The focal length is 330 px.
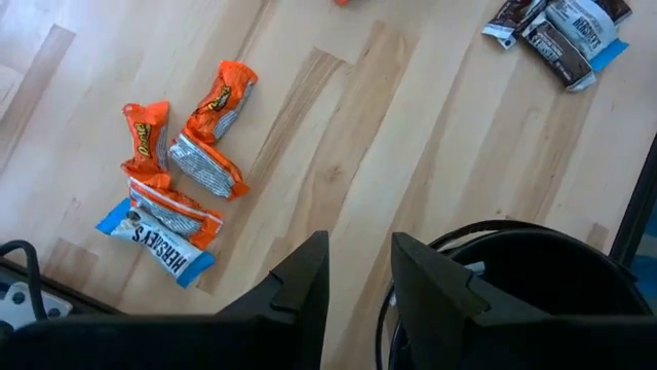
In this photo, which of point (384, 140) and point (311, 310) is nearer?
point (311, 310)

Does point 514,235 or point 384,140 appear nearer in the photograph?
point 514,235

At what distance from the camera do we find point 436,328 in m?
0.07

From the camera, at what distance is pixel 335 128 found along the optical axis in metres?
0.29

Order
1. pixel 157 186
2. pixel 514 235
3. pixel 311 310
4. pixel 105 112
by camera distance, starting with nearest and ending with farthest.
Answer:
1. pixel 311 310
2. pixel 514 235
3. pixel 157 186
4. pixel 105 112

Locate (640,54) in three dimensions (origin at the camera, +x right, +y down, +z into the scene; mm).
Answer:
(283, -122, 302)

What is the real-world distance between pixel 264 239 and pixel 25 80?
0.26 m

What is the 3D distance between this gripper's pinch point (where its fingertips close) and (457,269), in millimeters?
37

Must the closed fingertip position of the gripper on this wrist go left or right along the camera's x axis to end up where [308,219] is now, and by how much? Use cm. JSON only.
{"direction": "left", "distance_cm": 3.0}

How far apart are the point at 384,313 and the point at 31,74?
14.81 inches

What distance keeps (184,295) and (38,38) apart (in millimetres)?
264

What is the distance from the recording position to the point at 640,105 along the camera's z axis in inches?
11.76

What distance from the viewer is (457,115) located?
0.30 meters

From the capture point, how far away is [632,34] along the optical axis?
0.994 ft

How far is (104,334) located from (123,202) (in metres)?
0.29

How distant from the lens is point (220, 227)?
0.28 metres

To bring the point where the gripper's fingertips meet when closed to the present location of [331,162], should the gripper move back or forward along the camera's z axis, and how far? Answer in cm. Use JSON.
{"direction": "forward", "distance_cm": 18.3}

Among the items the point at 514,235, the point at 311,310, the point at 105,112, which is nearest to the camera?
the point at 311,310

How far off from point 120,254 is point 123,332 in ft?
0.98

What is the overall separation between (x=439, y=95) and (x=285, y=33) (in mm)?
149

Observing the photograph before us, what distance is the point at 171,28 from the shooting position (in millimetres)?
298

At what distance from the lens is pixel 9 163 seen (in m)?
0.29

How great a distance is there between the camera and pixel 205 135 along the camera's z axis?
27.5 cm

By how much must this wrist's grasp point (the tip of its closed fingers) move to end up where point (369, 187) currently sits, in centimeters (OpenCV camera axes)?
(2.3, -1.9, 18.2)

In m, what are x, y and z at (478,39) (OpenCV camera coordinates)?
(0.135, -0.135, 0.301)

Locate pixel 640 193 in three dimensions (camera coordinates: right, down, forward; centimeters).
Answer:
(27.5, 0.5, 29.3)
